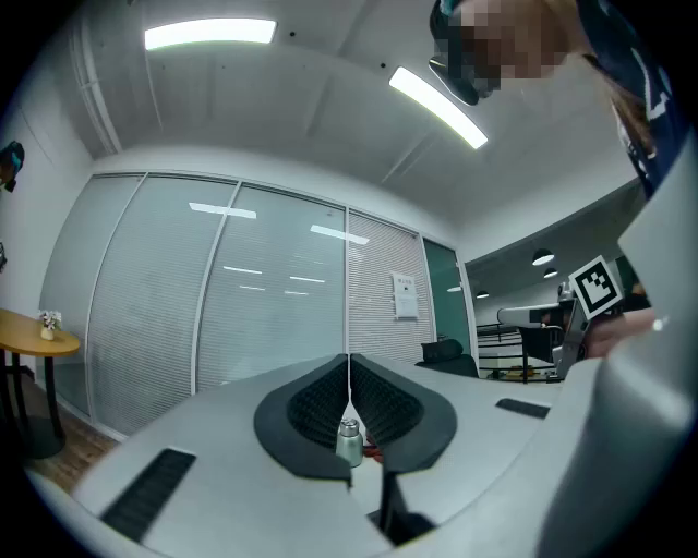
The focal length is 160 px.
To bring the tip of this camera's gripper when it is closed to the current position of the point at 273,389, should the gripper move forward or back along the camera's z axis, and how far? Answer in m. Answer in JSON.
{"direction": "back", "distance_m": 0.051}

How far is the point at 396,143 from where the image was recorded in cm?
204.0

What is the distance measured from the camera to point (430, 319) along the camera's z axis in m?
1.757

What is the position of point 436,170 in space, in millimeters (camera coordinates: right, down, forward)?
(1573, -1873, 2401)

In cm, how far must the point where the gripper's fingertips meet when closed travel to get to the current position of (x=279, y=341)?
115.9

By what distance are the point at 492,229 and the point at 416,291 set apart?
6.033 feet

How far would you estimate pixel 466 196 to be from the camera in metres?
2.559

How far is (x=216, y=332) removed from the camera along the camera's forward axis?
2.988 feet

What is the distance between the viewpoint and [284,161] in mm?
1603

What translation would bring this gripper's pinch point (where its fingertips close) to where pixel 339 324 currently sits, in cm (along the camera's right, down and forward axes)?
(-7.1, 33.7, 120.3)

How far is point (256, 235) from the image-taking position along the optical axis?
48.78 inches

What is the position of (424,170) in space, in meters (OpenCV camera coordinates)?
(1.350, -1.857, 2.434)

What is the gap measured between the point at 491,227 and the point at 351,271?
2481 mm

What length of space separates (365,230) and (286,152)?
1.400 meters

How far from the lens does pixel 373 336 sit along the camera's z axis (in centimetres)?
140.4

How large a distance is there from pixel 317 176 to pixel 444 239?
213.4 centimetres

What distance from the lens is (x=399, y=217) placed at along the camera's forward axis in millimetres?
2082

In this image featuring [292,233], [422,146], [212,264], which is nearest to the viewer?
[212,264]

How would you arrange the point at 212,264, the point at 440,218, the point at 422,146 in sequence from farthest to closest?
the point at 440,218, the point at 422,146, the point at 212,264

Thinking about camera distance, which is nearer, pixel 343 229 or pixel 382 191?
pixel 343 229

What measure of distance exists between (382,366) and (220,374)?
128.7cm

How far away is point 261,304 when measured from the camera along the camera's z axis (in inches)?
43.46

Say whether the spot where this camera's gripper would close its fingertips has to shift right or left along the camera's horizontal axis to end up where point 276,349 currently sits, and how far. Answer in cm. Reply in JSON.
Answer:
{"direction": "left", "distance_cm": 50.6}

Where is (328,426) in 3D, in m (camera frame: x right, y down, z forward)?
(-0.010, 0.084, 0.073)

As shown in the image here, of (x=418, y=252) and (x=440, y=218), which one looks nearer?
(x=418, y=252)

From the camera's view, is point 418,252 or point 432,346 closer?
point 432,346

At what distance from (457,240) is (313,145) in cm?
284.1
